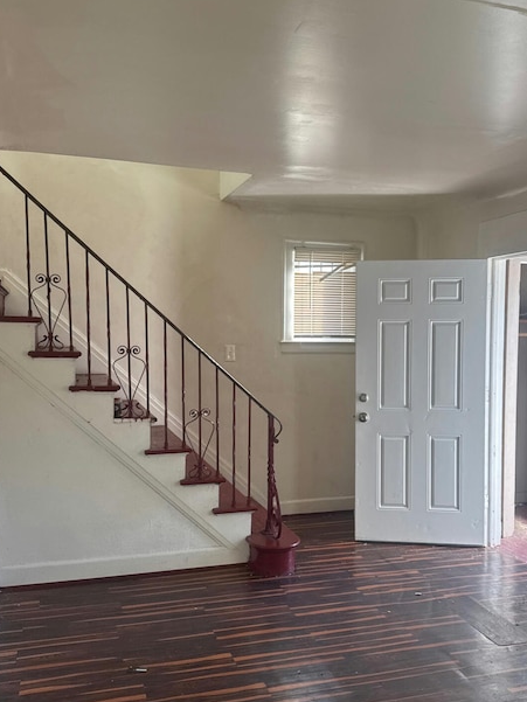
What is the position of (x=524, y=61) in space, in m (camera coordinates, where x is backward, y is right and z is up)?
(-2.30, 0.92, 1.02)

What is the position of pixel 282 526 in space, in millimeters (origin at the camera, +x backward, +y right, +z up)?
(-4326, 125, -1152)

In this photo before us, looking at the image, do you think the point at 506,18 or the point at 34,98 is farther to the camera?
the point at 34,98

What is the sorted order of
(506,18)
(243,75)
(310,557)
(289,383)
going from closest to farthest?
1. (506,18)
2. (243,75)
3. (310,557)
4. (289,383)

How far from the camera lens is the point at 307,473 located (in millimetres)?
5356

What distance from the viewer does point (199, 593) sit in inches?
147

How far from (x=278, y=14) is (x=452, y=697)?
8.50 feet

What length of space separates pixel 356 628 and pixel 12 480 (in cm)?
207

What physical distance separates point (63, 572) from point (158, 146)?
8.11 ft

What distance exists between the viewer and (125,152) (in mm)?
3647

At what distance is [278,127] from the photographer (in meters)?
3.12

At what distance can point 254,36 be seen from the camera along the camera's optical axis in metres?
2.16

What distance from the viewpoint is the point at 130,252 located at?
4.85 m

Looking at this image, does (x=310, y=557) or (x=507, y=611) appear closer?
(x=507, y=611)

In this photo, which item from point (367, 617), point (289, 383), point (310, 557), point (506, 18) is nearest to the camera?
point (506, 18)

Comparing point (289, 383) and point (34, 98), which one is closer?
point (34, 98)

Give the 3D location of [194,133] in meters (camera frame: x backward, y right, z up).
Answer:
(-3.26, -0.33, 1.05)

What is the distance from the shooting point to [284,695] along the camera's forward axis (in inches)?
105

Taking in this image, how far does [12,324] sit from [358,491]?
2533mm

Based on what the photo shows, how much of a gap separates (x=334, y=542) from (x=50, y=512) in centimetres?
193

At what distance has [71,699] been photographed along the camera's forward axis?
2674 millimetres

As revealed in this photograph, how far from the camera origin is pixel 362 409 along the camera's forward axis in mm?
4670

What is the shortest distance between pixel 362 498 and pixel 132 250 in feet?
7.97
